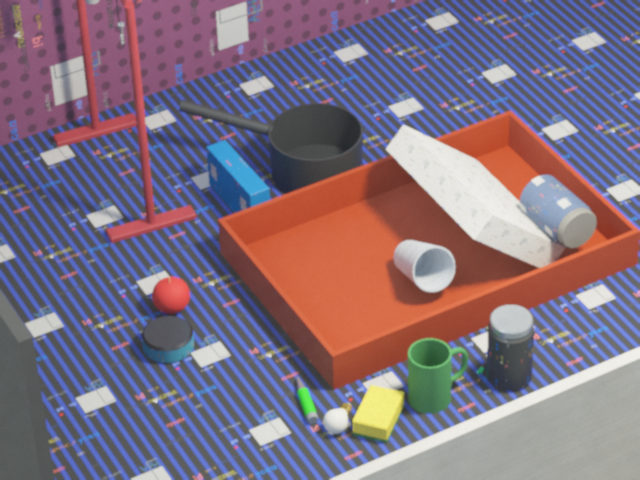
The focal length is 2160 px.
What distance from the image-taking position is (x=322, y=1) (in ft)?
13.804

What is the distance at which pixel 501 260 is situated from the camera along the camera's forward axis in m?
3.721

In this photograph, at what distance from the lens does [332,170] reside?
3822 mm

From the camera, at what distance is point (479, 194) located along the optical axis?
3612 millimetres

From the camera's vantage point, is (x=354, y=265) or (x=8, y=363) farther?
(x=354, y=265)

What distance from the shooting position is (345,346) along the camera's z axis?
3.566 metres

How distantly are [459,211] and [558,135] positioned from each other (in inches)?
18.76

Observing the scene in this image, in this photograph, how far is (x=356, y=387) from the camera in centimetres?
349.5

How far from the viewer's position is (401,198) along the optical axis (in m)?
3.858

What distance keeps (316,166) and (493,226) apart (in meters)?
0.401

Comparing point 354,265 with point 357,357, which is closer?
point 357,357

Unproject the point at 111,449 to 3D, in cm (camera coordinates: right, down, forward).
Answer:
(-32.9, 33.0, 340.4)

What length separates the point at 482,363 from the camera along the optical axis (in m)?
3.530

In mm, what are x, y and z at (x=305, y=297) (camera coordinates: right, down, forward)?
(-25, 98, 3662)

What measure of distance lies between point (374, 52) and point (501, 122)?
39.5cm

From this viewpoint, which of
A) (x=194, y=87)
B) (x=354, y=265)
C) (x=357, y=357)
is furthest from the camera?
(x=194, y=87)

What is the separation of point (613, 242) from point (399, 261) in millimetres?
362
